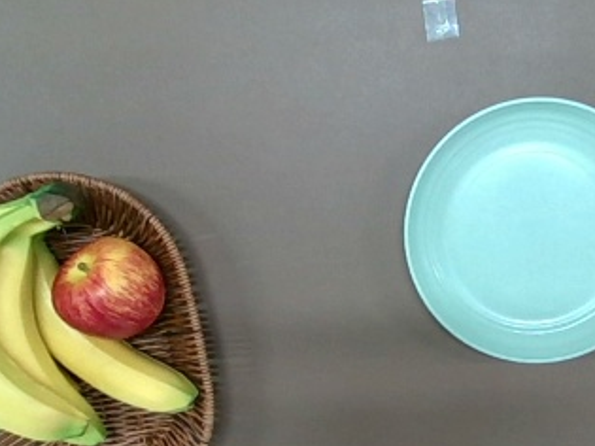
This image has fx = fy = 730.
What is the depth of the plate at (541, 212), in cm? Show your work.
Actual span ≈ 19.6 cm
Edges: (538, 99), (538, 361)
Span in pixels = 361 - 99 = 262 px
Distance from the camera = focal length * actual span / span in pixels = 730 * 19.6 / 262 = 54.6 cm
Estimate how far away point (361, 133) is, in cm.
56.2
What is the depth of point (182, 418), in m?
0.59
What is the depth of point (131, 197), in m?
0.55
